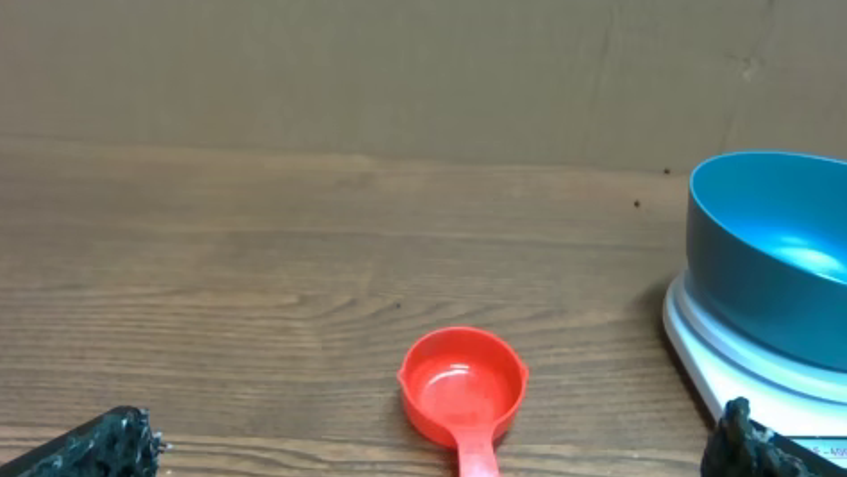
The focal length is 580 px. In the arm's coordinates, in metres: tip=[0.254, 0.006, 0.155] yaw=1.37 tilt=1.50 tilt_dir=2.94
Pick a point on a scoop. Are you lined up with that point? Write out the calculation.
Scoop: at (465, 393)
Going straight down, the gripper lands: below the picture
Error right in the picture ≈ 0.027 m
Error up in the picture ≈ 0.165 m
Picture right, in the arm's axes = (cos(yaw), sin(yaw)) = (cos(1.37), sin(1.37)) = (0.199, 0.980)
Picture up, in the arm's axes = (-sin(yaw), cos(yaw)) = (-0.980, 0.199)
Move = error right * picture right + error up * picture up = 0.027 * (0.199, 0.980) + 0.165 * (-0.980, 0.199) = (-0.156, 0.059) m
Goal = tip + move = (0.254, 0.006) + (-0.156, 0.059) = (0.098, 0.065) m
Length of the move = sqrt((-0.156)^2 + 0.059^2) = 0.167 m
Lined up (within 0.02 m)? 0.167 >= 0.02, so no
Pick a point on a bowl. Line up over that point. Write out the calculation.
Bowl: at (838, 261)
Going straight down, the gripper lands: below the picture
Error right in the picture ≈ 0.276 m
Error up in the picture ≈ 0.259 m
Picture right, in the arm's axes = (cos(yaw), sin(yaw)) = (cos(1.37), sin(1.37)) = (0.199, 0.980)
Picture up, in the arm's axes = (-sin(yaw), cos(yaw)) = (-0.980, 0.199)
Move = error right * picture right + error up * picture up = 0.276 * (0.199, 0.980) + 0.259 * (-0.980, 0.199) = (-0.199, 0.322) m
Goal = tip + move = (0.254, 0.006) + (-0.199, 0.322) = (0.055, 0.328) m
Length of the move = sqrt((-0.199)^2 + 0.322^2) = 0.379 m
Already lined up (within 0.02 m)? 0.379 >= 0.02, so no
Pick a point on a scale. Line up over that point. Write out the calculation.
Scale: at (794, 386)
Going straight down, the gripper lands: below the picture
Error right in the picture ≈ 0.197 m
Error up in the picture ≈ 0.159 m
Picture right, in the arm's axes = (cos(yaw), sin(yaw)) = (cos(1.37), sin(1.37)) = (0.199, 0.980)
Picture up, in the arm's axes = (-sin(yaw), cos(yaw)) = (-0.980, 0.199)
Move = error right * picture right + error up * picture up = 0.197 * (0.199, 0.980) + 0.159 * (-0.980, 0.199) = (-0.117, 0.225) m
Goal = tip + move = (0.254, 0.006) + (-0.117, 0.225) = (0.137, 0.231) m
Length of the move = sqrt((-0.117)^2 + 0.225^2) = 0.254 m
Already lined up (within 0.02 m)? 0.254 >= 0.02, so no
